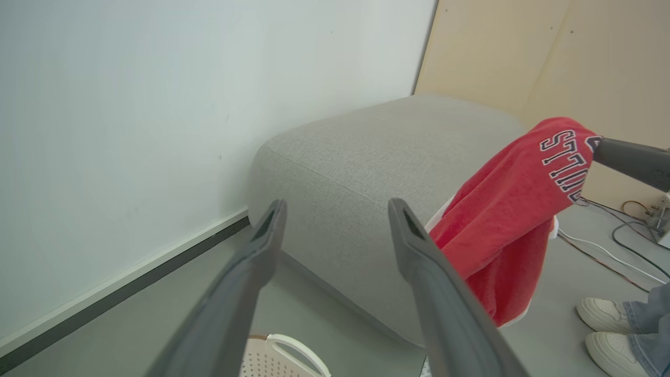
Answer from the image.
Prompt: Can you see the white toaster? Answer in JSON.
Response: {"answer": false}

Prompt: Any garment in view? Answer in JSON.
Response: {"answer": true}

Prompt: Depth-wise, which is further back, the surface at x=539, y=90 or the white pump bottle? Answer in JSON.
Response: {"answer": null}

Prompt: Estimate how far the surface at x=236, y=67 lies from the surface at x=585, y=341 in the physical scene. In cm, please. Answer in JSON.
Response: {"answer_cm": 112.8}

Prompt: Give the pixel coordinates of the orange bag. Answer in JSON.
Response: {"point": null}

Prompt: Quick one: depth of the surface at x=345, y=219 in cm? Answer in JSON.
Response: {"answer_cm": 49.0}

